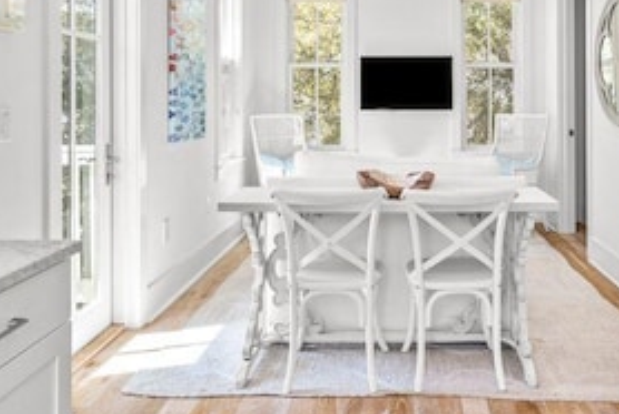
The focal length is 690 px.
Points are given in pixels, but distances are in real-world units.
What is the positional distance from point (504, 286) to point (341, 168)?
3192 millimetres

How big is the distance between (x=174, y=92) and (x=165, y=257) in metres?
0.95

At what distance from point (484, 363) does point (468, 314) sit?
24 centimetres

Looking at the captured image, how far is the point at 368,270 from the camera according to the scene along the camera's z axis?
285 cm

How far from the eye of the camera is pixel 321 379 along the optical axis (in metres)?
3.06

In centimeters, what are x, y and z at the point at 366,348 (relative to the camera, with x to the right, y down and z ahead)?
(27, 61, 315)

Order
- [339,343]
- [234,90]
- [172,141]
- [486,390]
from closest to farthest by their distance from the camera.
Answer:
[486,390], [339,343], [172,141], [234,90]

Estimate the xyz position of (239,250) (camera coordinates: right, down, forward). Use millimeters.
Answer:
(-513, 308, 5533)

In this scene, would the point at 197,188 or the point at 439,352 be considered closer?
the point at 439,352

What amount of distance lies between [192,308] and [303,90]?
10.3ft

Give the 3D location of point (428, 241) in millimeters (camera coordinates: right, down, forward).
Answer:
(564, 154, 3217)

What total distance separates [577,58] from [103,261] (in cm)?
445

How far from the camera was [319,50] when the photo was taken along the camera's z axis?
21.6ft

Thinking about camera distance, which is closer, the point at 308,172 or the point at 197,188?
the point at 197,188

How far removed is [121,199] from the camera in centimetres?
363

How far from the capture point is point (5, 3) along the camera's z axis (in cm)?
245

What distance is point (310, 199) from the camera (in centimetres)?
277

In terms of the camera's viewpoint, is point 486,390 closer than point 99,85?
Yes

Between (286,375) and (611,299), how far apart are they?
2.08 m

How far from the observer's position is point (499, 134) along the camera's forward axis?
19.8ft

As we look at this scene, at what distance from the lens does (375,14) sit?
6383 mm

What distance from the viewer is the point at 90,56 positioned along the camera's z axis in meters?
3.44

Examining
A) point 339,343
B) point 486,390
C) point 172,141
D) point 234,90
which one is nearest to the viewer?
point 486,390
